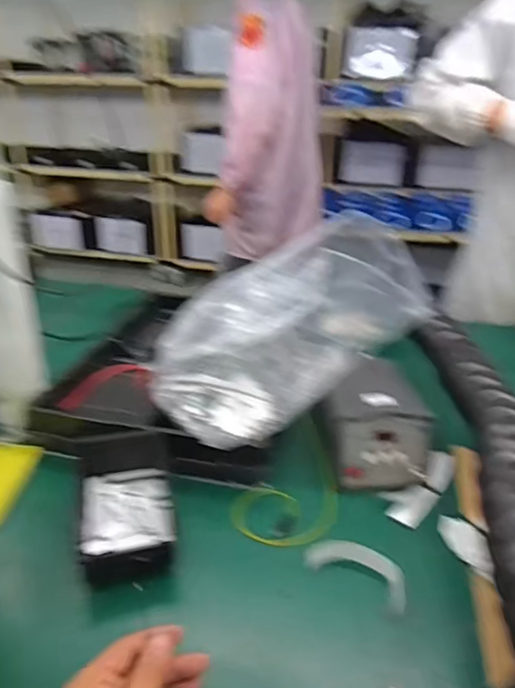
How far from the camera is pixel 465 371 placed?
0.71 meters

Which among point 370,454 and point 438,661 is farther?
point 370,454

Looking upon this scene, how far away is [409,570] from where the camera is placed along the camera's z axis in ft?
1.83

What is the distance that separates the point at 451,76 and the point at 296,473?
0.83 meters

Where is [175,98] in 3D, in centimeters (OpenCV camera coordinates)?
(-41.5, -124.6, 263.4)

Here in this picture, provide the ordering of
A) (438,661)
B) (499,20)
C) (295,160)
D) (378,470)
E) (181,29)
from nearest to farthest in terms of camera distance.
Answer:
(438,661) → (378,470) → (499,20) → (295,160) → (181,29)

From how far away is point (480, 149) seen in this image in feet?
3.36

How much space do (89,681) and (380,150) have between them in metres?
2.55

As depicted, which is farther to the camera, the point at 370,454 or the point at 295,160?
the point at 295,160

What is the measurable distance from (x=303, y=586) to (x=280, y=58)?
4.872ft

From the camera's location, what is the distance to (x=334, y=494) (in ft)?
2.16

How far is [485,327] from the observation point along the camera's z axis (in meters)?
1.10

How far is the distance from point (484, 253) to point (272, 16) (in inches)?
36.72

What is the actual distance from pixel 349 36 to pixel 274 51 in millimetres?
1017

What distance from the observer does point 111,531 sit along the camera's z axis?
0.57 meters

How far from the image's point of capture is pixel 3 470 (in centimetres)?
76.3

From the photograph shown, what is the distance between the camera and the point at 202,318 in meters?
0.67

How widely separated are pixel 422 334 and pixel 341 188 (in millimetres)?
1897

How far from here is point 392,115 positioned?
6.266 ft

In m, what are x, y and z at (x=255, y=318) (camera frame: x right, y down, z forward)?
(-0.002, -0.031, 0.630)

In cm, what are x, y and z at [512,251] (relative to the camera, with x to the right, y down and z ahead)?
(51.7, -18.6, 104.9)

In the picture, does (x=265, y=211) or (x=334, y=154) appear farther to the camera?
(x=334, y=154)

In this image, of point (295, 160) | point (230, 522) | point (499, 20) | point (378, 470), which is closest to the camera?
point (230, 522)
